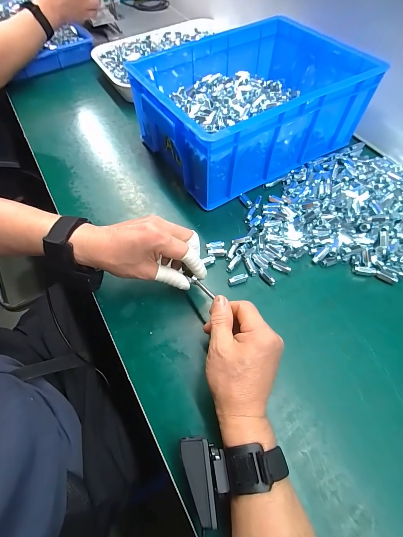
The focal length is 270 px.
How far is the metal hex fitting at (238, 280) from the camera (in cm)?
38.2
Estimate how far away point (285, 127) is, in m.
0.424
